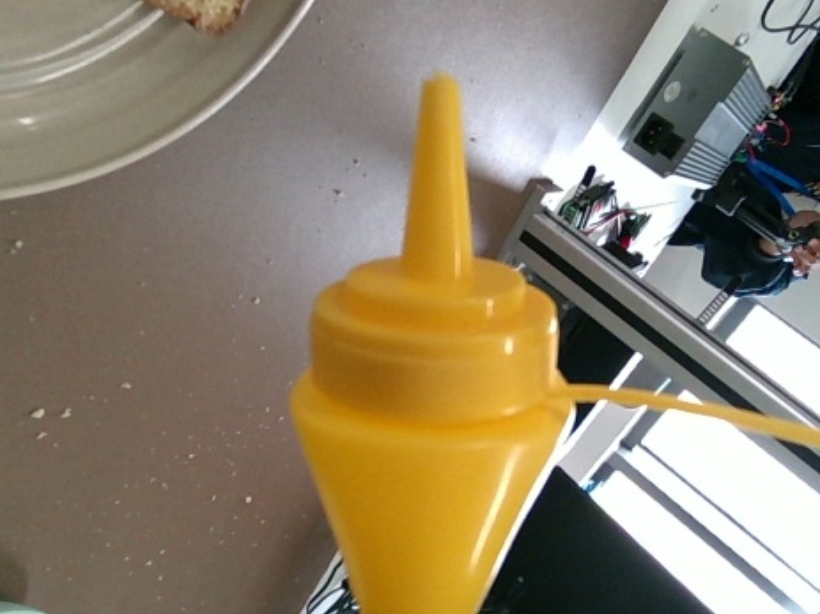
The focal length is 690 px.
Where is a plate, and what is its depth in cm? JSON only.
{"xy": [48, 78], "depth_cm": 17.9}
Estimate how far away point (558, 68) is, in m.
0.440
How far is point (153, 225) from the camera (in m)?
0.257
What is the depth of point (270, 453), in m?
0.476
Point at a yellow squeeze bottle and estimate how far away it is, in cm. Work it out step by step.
Location: (431, 422)
Edge pixels: (297, 386), (541, 481)
Span in the image = sqrt((541 - 297)^2 + (481 - 386)^2) = 262 px
Real span: about 4.0 cm
Depth = focal length * real span / span in the image = 690 * 4.0 / 262 = 10.5 cm
